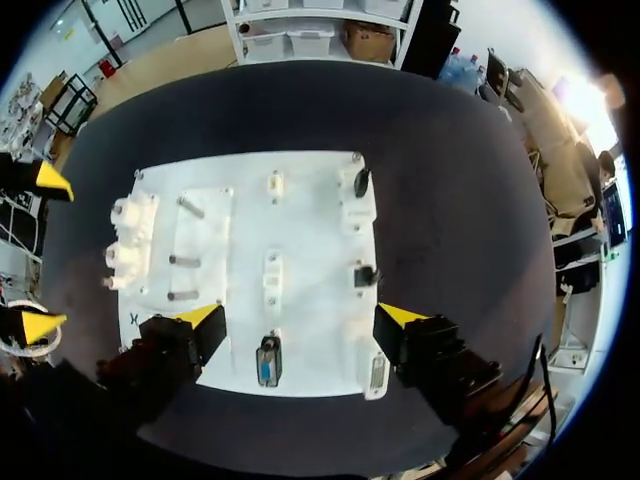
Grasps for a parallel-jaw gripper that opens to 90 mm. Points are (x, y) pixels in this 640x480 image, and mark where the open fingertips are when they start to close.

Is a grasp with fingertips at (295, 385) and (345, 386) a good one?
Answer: No

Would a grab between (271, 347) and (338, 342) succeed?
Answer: No

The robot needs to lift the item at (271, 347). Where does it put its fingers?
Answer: [[251, 354], [293, 355]]

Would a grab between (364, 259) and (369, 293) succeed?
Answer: Yes

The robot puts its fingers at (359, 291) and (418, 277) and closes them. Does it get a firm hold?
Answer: No

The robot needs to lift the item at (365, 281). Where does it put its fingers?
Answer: [[358, 255], [365, 298]]

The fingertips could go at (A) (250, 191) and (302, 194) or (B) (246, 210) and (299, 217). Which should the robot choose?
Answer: A

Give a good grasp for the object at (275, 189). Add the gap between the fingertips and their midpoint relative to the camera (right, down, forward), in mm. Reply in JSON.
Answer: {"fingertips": [[259, 186], [294, 187]], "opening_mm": 35, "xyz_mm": [-31, -46, 203]}

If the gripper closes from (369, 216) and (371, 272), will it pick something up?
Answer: No

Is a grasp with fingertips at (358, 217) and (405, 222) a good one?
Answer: No

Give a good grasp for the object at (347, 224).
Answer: [[336, 194], [377, 194]]

